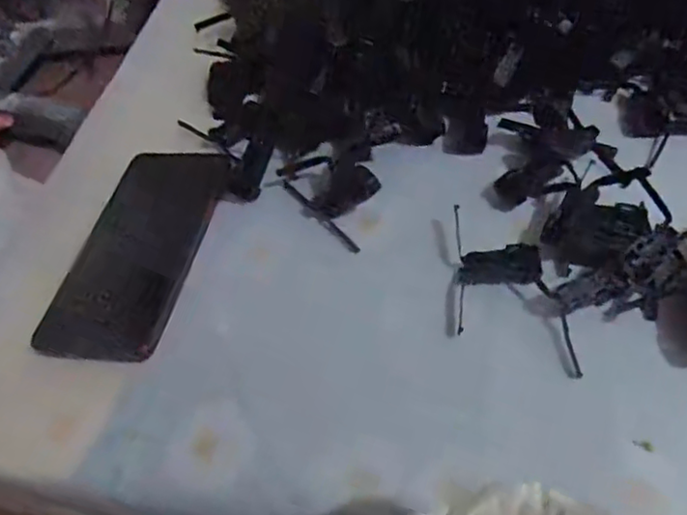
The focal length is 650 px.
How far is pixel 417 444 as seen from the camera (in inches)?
13.09

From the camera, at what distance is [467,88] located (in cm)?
45.4

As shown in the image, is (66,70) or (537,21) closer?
(537,21)

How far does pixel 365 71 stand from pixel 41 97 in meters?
1.207

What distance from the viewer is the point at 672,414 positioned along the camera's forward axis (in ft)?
1.036

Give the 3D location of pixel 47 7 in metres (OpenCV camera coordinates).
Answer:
(-0.613, -0.523, 1.409)

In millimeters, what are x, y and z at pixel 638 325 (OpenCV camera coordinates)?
(165, 38, 351)

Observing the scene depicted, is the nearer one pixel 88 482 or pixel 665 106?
pixel 88 482

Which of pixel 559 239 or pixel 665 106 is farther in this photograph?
pixel 665 106

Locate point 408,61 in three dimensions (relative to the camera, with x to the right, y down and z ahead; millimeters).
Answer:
(47, -142, 464)

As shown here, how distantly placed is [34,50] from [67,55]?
0.081 metres

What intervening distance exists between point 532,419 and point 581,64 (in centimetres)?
25.9

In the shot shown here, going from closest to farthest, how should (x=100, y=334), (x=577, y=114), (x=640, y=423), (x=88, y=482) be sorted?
(x=640, y=423) → (x=88, y=482) → (x=100, y=334) → (x=577, y=114)

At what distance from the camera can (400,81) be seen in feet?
1.531

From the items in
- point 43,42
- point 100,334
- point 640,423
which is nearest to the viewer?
point 640,423

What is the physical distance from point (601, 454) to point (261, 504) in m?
0.170

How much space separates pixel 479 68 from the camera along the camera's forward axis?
1.473ft

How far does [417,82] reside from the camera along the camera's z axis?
463mm

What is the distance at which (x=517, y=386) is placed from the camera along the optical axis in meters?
0.344

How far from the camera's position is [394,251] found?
16.27 inches

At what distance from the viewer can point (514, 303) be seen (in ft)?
1.233

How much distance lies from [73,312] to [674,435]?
1.130ft

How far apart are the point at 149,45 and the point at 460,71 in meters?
0.271
